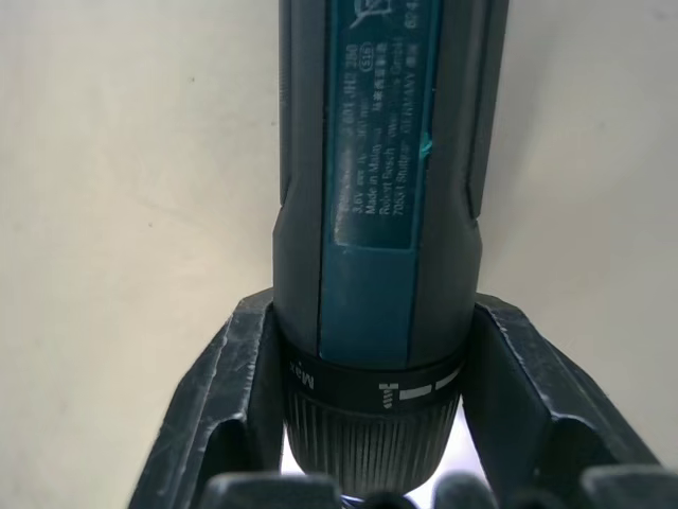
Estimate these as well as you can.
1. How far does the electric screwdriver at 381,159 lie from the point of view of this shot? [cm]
6.0 centimeters
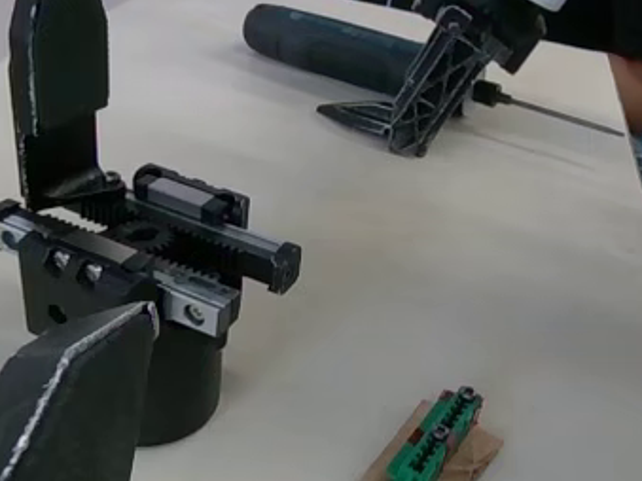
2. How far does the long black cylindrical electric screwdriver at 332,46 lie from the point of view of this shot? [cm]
49.0 centimeters
